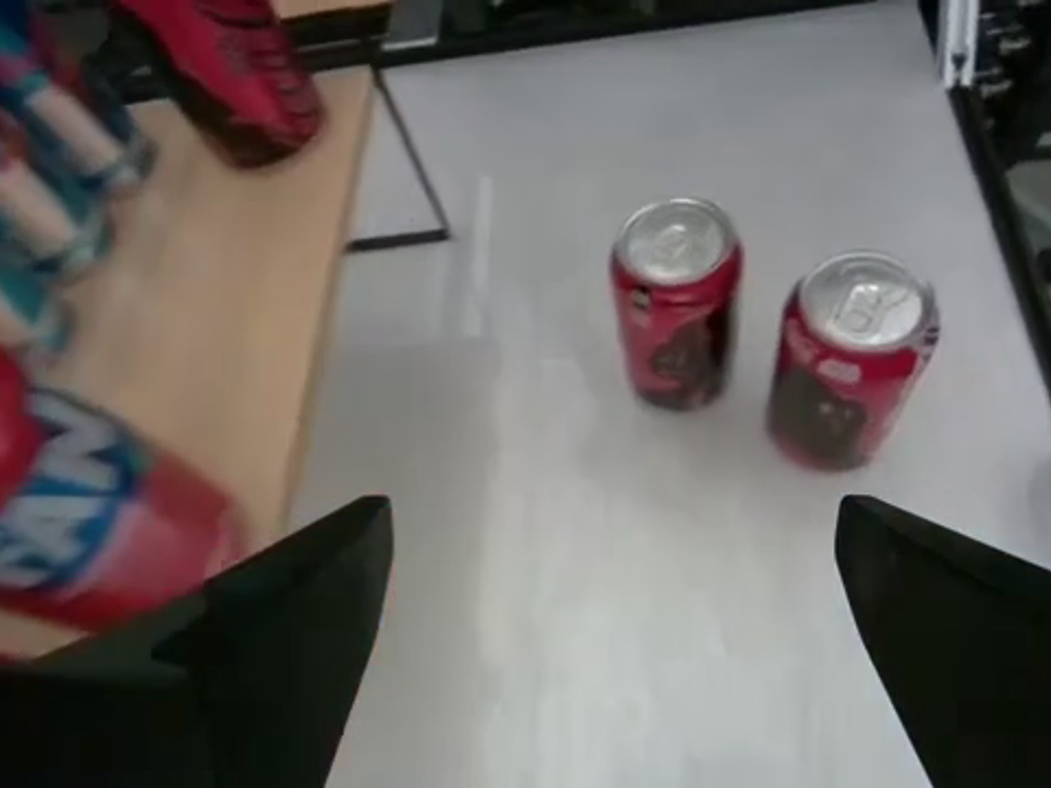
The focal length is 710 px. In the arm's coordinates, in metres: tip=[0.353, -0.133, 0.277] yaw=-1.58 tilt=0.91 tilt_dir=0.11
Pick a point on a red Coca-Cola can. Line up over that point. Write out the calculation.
Red Coca-Cola can: at (859, 329)
Where the gripper would land: (653, 734)
Offset right in the picture ≈ 0.100 m
Offset up in the picture ≈ 0.139 m
Picture right, in the arm's axes = (cos(yaw), sin(yaw)) = (cos(-1.58), sin(-1.58)) = (-0.009, -1.000)
Picture up, in the arm's axes = (-sin(yaw), cos(yaw)) = (1.000, -0.009)
Move = offset right · picture right + offset up · picture up = 0.100 · (-0.009, -1.000) + 0.139 · (1.000, -0.009) = (0.138, -0.101) m
Target = tip + move = (0.353, -0.133) + (0.138, -0.101) = (0.491, -0.234) m
Length of the move = √(0.138² + (-0.101)²) = 0.171 m
Already lined up (within 0.02 m)? 0.171 ≥ 0.02, so no
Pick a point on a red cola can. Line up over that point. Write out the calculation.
Red cola can: at (675, 261)
Where the gripper would land: (653, 734)
Offset right in the picture ≈ 0.027 m
Offset up in the picture ≈ 0.184 m
Picture right, in the arm's axes = (cos(yaw), sin(yaw)) = (cos(-1.58), sin(-1.58)) = (-0.009, -1.000)
Picture up, in the arm's axes = (-sin(yaw), cos(yaw)) = (1.000, -0.009)
Move = offset right · picture right + offset up · picture up = 0.027 · (-0.009, -1.000) + 0.184 · (1.000, -0.009) = (0.184, -0.029) m
Target = tip + move = (0.353, -0.133) + (0.184, -0.029) = (0.537, -0.162) m
Length of the move = √(0.184² + (-0.029)²) = 0.186 m
Already lined up (within 0.02 m)? 0.186 ≥ 0.02, so no
